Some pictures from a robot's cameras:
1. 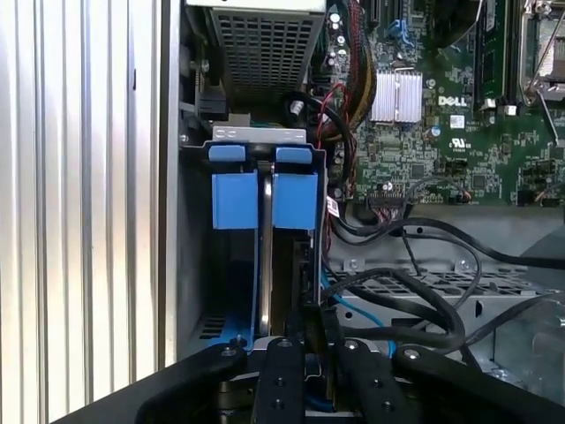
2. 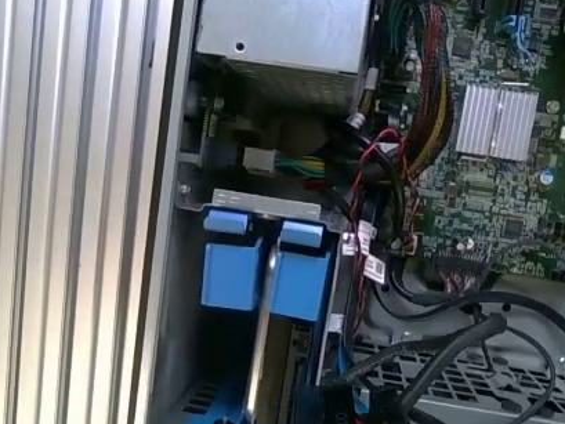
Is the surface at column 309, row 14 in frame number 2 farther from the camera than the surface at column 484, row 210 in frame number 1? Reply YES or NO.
NO

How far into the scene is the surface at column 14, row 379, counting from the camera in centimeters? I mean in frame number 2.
40.8 cm

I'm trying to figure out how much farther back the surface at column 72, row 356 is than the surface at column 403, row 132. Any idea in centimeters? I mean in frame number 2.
5.7 cm

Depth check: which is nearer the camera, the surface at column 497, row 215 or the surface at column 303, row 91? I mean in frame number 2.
The surface at column 303, row 91

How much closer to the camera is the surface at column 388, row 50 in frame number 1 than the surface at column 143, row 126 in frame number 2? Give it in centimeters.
8.4 cm

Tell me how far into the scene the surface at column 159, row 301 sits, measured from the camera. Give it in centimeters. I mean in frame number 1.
15.8 cm

